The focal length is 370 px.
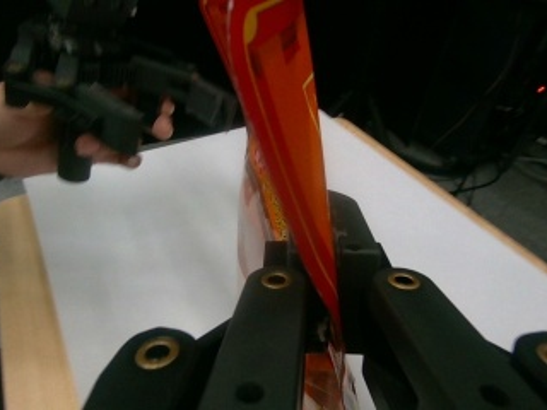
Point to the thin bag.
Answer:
[279,110]

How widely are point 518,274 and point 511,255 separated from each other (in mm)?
31

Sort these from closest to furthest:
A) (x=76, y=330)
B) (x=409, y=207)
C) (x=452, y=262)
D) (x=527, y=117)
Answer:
(x=76, y=330) → (x=452, y=262) → (x=409, y=207) → (x=527, y=117)

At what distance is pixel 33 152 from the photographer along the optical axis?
0.948ft

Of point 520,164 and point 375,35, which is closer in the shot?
point 375,35

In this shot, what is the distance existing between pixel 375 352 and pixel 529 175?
81.62 inches

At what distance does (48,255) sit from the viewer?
40.9 centimetres

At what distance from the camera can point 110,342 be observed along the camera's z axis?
0.34 m

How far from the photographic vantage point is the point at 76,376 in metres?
0.32

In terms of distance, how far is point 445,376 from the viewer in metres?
0.05

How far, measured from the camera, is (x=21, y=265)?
1.363 ft

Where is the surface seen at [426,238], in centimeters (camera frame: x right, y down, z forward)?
(19.7, 4.3, 47.2)

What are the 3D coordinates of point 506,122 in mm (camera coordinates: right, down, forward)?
(1042, -371, 1626)

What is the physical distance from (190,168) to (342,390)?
489 mm

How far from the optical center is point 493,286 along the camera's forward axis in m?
0.42

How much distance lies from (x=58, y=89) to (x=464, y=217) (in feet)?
1.63

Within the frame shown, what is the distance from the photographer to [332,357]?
82mm

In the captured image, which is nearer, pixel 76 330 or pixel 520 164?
pixel 76 330
